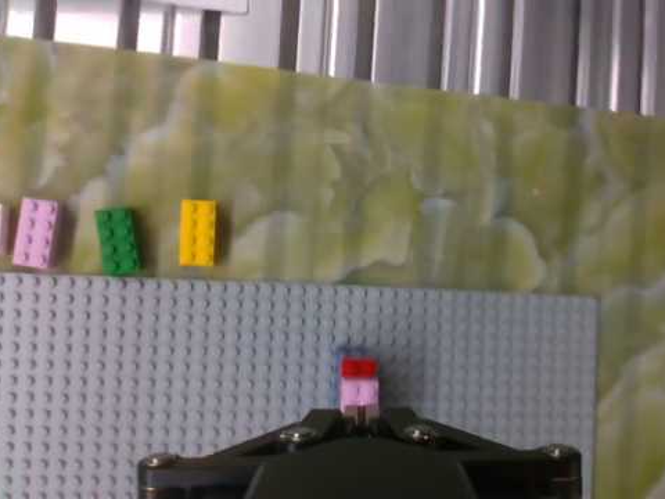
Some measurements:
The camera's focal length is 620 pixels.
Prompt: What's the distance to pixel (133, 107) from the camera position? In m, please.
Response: 0.319 m

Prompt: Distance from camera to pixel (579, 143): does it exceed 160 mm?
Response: yes

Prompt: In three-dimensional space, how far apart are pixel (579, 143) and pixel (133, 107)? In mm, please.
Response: 236 mm

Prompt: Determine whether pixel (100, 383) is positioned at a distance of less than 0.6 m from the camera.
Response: yes

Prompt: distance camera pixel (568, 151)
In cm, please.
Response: 33.8 cm

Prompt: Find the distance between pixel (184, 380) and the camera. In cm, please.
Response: 31.8 cm

